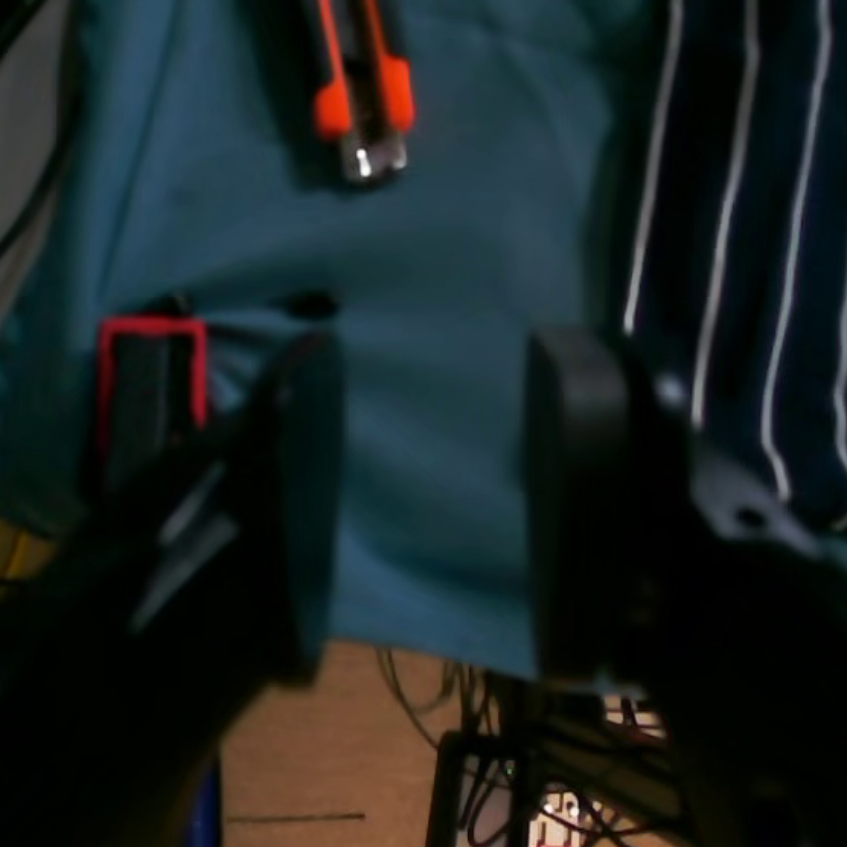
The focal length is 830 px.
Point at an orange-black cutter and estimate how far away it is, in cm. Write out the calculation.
Position in the image: (361, 95)
Opposite edges: (316, 47), (401, 36)
Apparent size = √((401 - 316)² + (47 - 36)²) = 86 px
Physical size ≈ 2.6 cm
Distance from the camera = focal length × physical size / apparent size = 830 × 2.6 / 86 = 25.1 cm
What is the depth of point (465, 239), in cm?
26.0
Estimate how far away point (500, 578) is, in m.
0.246
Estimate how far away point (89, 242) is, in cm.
22.9
